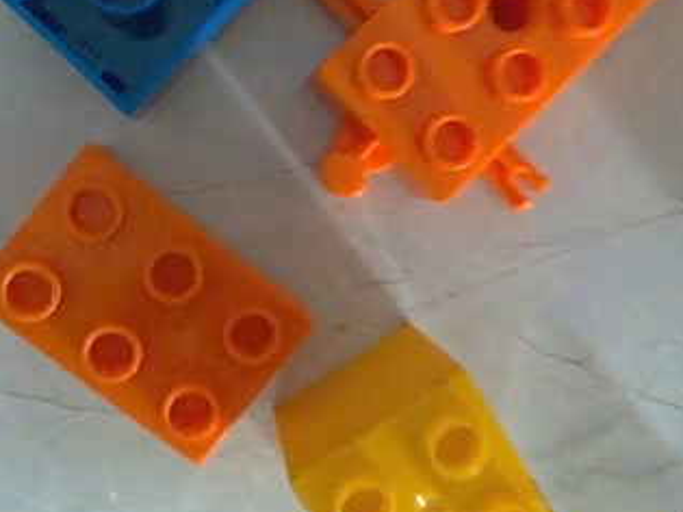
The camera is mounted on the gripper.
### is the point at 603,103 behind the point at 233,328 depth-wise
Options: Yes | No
Yes

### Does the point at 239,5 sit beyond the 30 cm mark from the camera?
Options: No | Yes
No

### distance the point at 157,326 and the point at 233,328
1.2 cm

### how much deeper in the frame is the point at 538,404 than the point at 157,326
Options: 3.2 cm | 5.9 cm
3.2 cm

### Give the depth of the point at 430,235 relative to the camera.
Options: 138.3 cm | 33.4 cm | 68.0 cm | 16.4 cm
16.4 cm

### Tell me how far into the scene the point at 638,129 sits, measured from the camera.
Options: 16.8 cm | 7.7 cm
16.8 cm

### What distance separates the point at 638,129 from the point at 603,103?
0.9 cm

